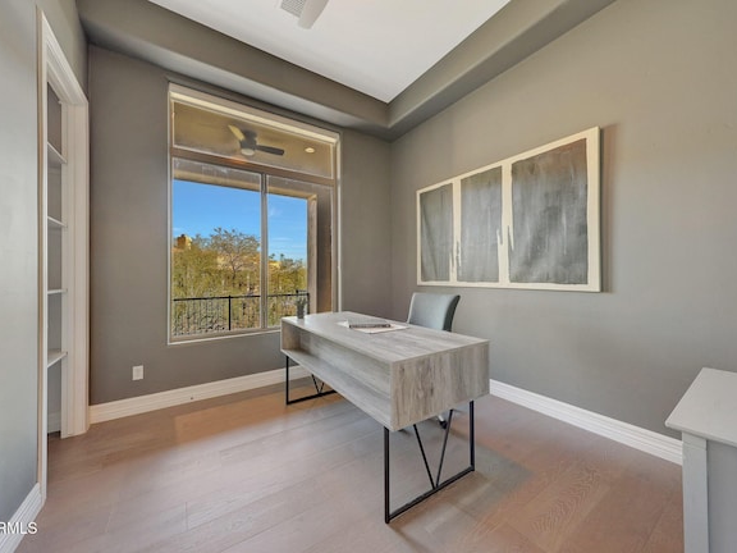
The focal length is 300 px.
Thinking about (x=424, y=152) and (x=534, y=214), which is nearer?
(x=534, y=214)

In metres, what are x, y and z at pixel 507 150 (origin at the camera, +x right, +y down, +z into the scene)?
(1.28, -1.17, 2.82)

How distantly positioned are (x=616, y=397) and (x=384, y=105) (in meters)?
3.73

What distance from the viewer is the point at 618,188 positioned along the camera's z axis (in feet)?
7.13

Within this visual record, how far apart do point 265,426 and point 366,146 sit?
3.50 m

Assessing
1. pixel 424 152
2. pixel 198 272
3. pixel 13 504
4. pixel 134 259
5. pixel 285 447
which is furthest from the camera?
pixel 424 152

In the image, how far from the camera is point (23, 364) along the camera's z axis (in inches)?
51.6

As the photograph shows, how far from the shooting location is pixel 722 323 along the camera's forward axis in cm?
180

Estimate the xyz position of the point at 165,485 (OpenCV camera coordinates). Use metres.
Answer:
(-1.15, 1.18, 1.61)

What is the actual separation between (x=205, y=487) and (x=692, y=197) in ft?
10.9

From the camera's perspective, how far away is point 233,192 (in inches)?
125

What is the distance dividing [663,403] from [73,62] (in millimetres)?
4551

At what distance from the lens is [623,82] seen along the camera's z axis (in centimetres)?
215

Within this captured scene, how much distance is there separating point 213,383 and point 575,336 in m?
3.22

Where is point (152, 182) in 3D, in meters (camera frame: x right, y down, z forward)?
(-1.94, -0.84, 2.55)

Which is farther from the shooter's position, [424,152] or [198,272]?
[424,152]

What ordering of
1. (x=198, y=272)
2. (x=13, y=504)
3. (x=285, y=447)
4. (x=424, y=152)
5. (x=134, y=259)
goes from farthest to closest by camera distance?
1. (x=424, y=152)
2. (x=198, y=272)
3. (x=134, y=259)
4. (x=285, y=447)
5. (x=13, y=504)

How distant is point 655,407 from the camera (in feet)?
6.64

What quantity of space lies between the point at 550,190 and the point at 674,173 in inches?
27.0

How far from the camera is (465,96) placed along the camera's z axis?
3.18 m

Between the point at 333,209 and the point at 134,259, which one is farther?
the point at 333,209

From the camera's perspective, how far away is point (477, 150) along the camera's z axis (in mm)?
3077

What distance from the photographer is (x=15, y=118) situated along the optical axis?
1.26m
